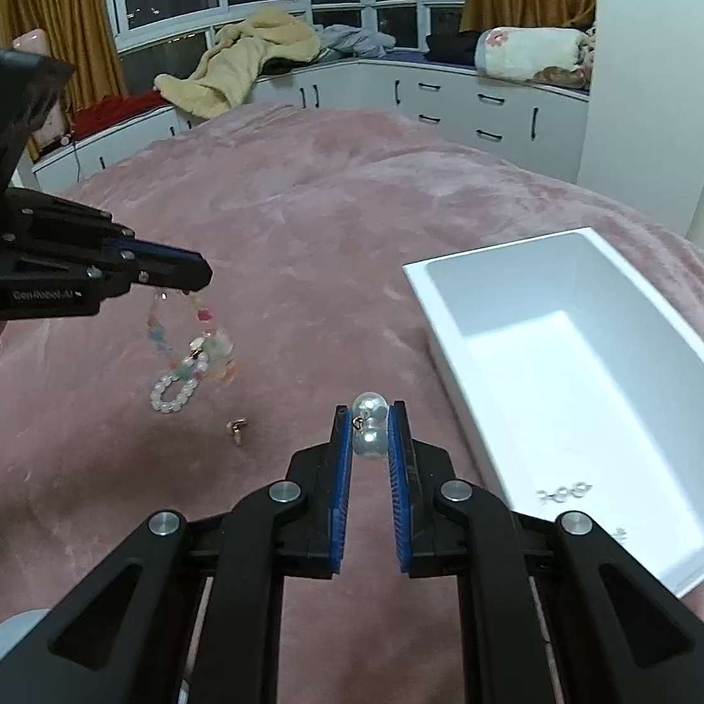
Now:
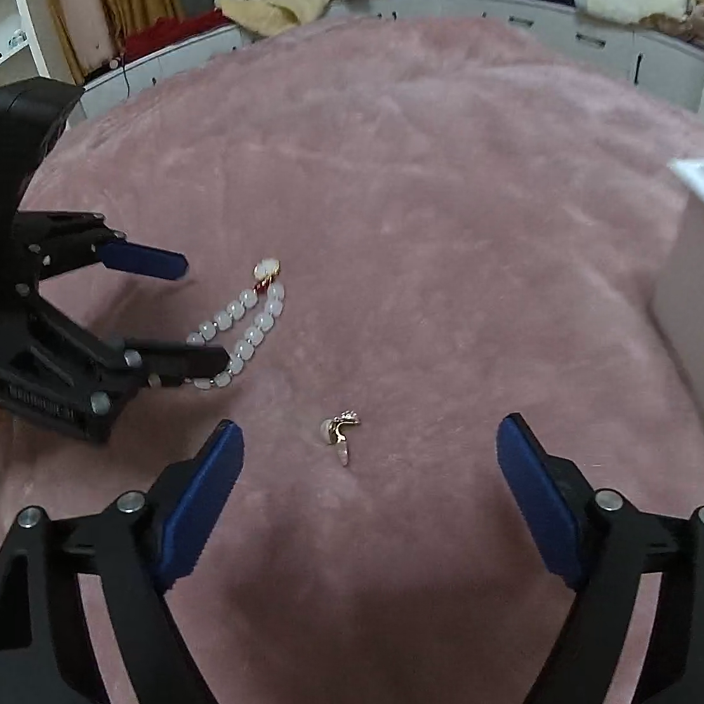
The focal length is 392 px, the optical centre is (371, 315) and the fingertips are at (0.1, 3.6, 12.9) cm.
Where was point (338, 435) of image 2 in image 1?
[235, 430]
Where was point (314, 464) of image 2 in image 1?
[224, 447]
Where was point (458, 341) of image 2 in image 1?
[298, 379]
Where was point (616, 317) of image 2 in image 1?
[400, 357]
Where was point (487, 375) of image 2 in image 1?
[311, 395]
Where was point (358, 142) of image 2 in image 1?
[254, 251]
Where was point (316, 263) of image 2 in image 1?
[224, 339]
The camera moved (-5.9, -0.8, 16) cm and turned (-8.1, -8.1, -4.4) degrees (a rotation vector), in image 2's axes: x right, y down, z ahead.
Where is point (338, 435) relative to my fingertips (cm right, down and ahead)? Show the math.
In image 1: (235, 430)
Lens distortion: too large to triangulate
Depth by eye ≈ 16.7 cm
Right of the camera ≈ -1.4 cm
Down from the camera ≈ 5.3 cm
Offset = (right, down, depth) − fingertips = (-1.4, 5.3, 16.7) − (0.1, 3.6, 12.9) = (-1.5, 1.7, 3.8) cm
Between the fingers? no
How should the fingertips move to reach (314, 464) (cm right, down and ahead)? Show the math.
In image 1: (224, 447)
Lens distortion: too large to triangulate
Depth by eye ≈ 16.0 cm
Right of the camera ≈ -2.5 cm
Down from the camera ≈ 6.5 cm
Offset = (right, down, depth) − fingertips = (-2.5, 6.5, 16.0) − (0.1, 3.6, 12.9) = (-2.6, 2.9, 3.1) cm
Between the fingers? no
